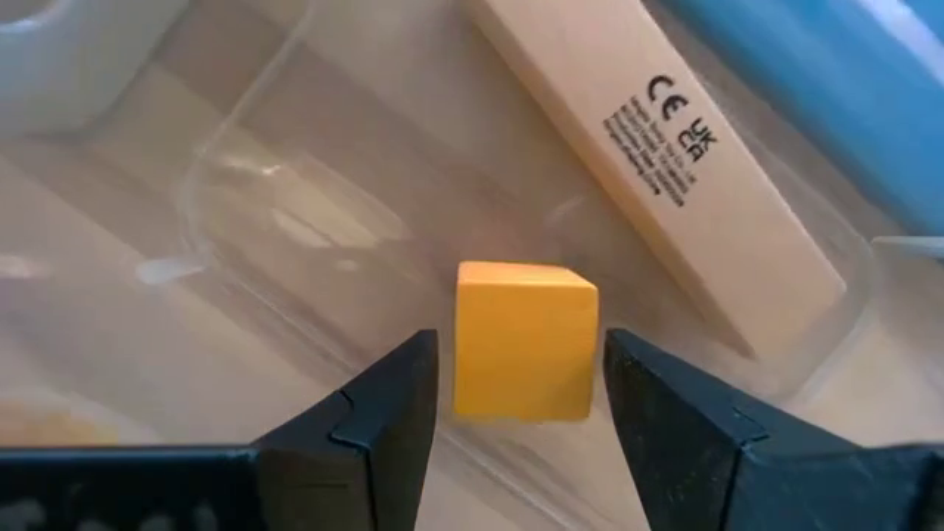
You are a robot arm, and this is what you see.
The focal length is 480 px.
Input: For a student exercise: find the displacement, in the gripper frame, from the fingertips to the orange-yellow cube seen at 525,328. A rough figure will do. Spell it out.
Output: left zero centimetres, up one centimetre, back one centimetre
Input: What tool-frame translation puts the tip on the pale wooden bar seen at 648,162? A rough figure will do. Spell it out.
Output: right three centimetres, up four centimetres, forward two centimetres
